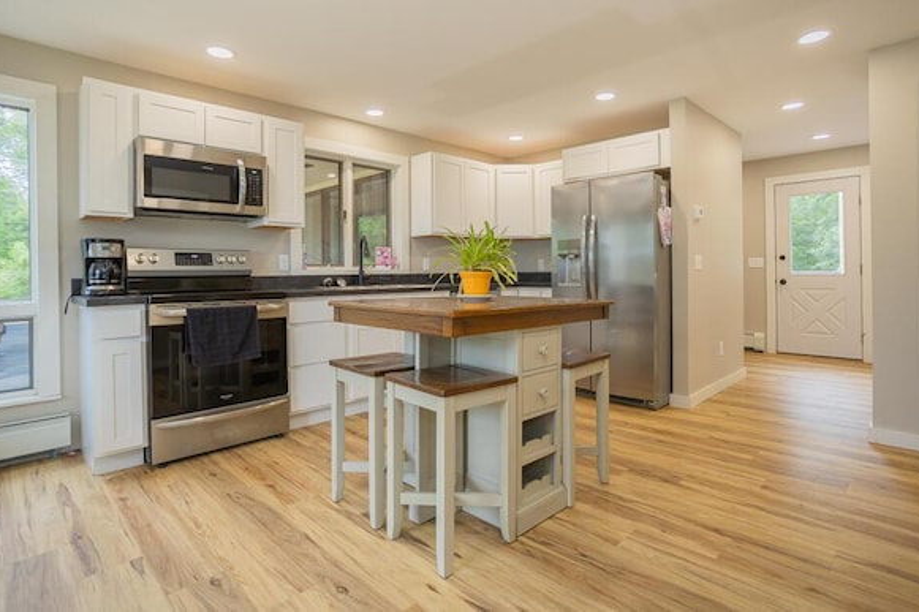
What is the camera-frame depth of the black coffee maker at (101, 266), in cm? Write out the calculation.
Edges: (104, 238), (104, 294)
Real size across the line of sight ≈ 32.6 cm
Size in the image = 294 − 238 = 56 px
Focal length ≈ 500 px
Distance from the camera = focal length × real size ÷ size in the image = 500 × 32.6 ÷ 56 = 291.1 cm
